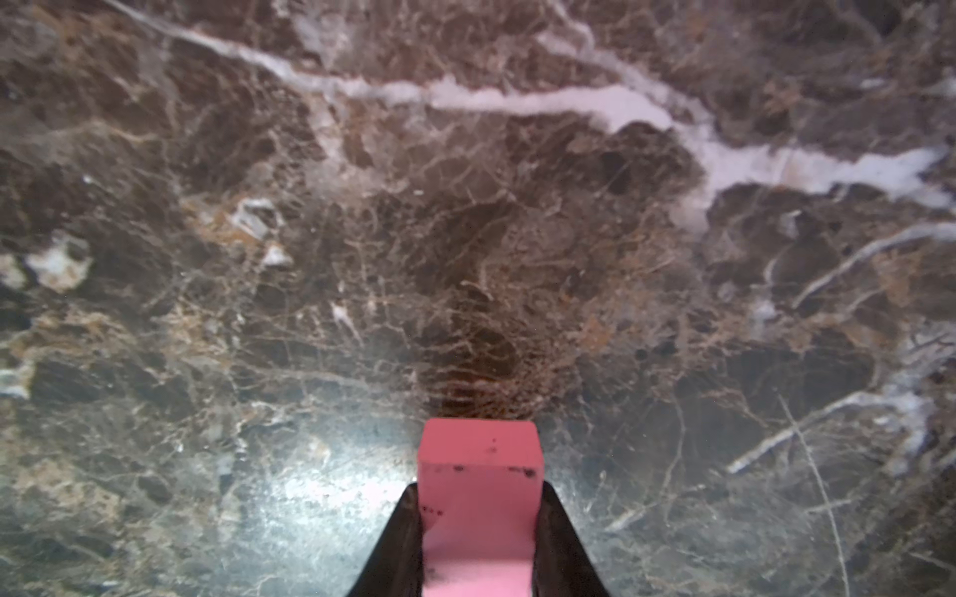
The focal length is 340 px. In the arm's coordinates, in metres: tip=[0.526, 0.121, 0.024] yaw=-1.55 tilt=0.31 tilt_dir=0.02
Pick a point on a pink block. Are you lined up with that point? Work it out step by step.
Pink block: pixel (479, 458)
Spot straight below the gripper: (475, 497)
Error right in the picture ≈ 0.001 m
Error up in the picture ≈ 0.021 m
Picture right, in the arm's axes = (cos(yaw), sin(yaw)) = (cos(-1.55), sin(-1.55)) = (0.021, -1.000)
Picture up, in the arm's axes = (-sin(yaw), cos(yaw)) = (1.000, 0.021)
Move = error right * picture right + error up * picture up = 0.001 * (0.021, -1.000) + 0.021 * (1.000, 0.021) = (0.021, -0.001) m
Goal = tip + move = (0.526, 0.121) + (0.021, -0.001) = (0.547, 0.120) m
Distance to move = sqrt(0.021^2 + (-0.001)^2) = 0.021 m
Lined up (within 0.02 m)? 0.021 >= 0.02, so no
